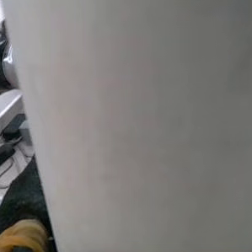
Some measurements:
[request] Okay, the spot at (109, 251) versus the spot at (223, 39): which one's closer to the camera?
[reply] spot at (223, 39)
[request] How far is the spot at (179, 27) to the spot at (109, 230), in metres? Round it. Just the number.
[reply] 0.04
[request] What distance separates the leg at (187, 90) from the spot at (109, 251), in metres? Round it. Just the number.
[reply] 0.04
[request] Depth of the leg at (187, 90) from the viewer, in metres? Round it. Just the number.
[reply] 0.05
[request] what is distance of the spot at (179, 27) to the camera
(Unit: metres) Round it. Just the number.
[reply] 0.04
[request] Tell me the distance between the camera and the spot at (109, 230). (Unit: metres) Round it. Just the number.
[reply] 0.06
[request] What's the 3D distance the spot at (38, 149) to the spot at (223, 39), in metres? Round it. Just the number.
[reply] 0.04
